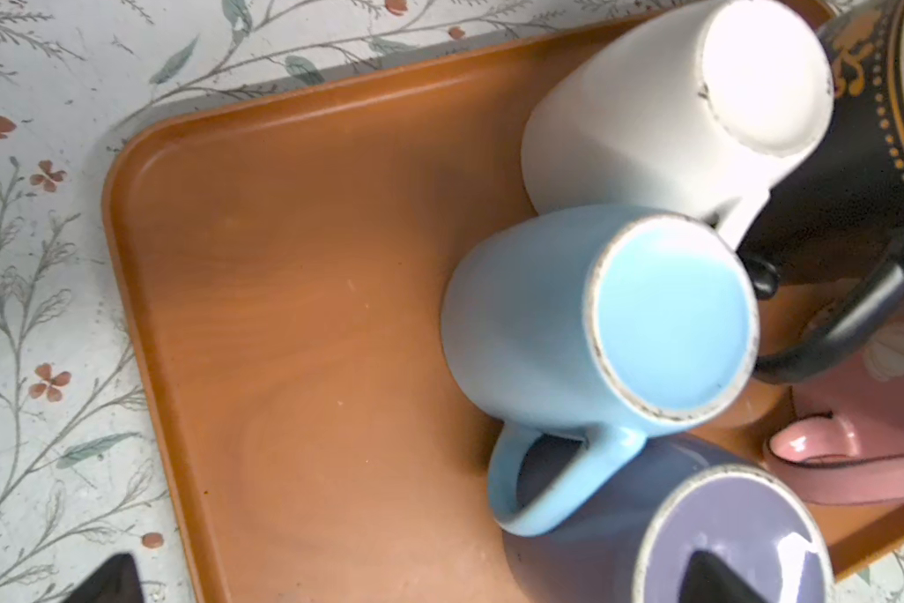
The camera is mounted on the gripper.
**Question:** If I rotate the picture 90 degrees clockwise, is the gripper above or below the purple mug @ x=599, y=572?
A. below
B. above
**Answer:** B. above

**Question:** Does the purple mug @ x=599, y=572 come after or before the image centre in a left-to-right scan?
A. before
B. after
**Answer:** B. after

